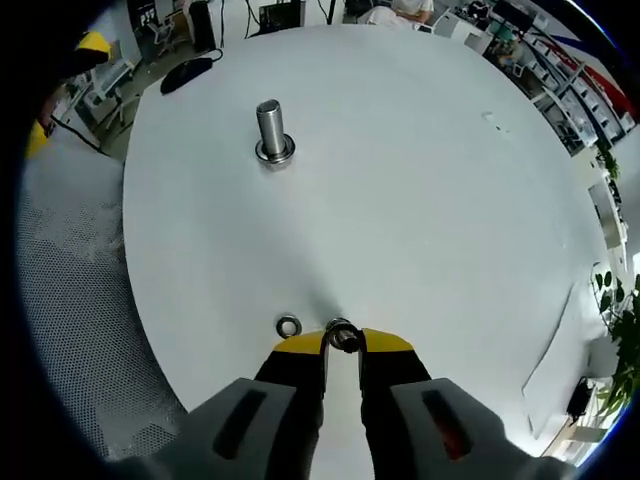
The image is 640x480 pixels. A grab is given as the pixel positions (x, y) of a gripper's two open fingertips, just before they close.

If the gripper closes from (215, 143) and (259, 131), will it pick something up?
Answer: No

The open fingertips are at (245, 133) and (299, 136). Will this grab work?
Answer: Yes

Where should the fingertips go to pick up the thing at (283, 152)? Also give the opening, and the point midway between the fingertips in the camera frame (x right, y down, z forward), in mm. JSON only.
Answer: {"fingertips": [[248, 140], [296, 129]], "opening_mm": 42, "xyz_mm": [-53, -88, 158]}

